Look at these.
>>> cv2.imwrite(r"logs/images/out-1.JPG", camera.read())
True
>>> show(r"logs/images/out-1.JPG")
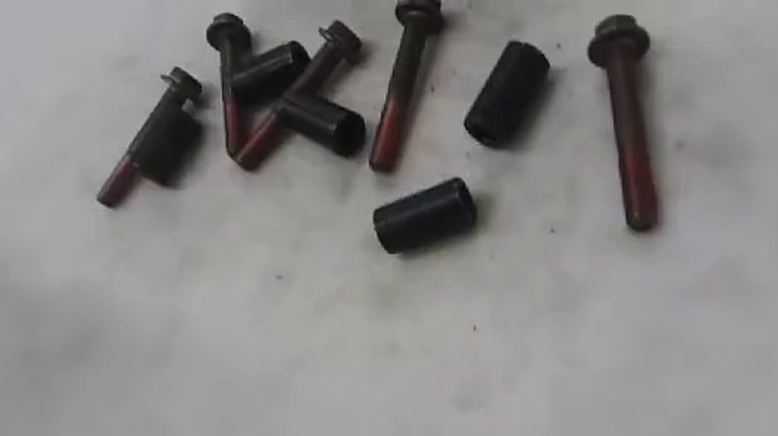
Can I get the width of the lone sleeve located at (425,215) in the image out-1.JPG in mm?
19 millimetres

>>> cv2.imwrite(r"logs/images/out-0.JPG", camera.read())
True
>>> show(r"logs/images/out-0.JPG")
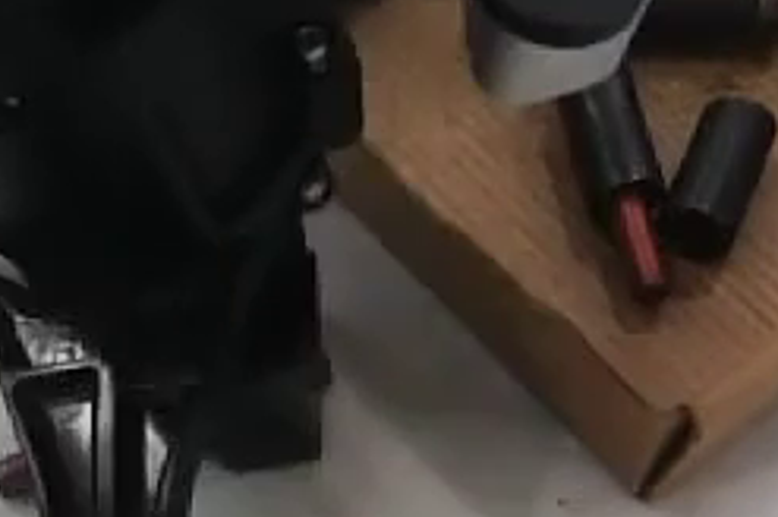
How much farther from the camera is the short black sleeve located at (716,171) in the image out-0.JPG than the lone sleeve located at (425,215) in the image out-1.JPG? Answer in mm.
85 millimetres

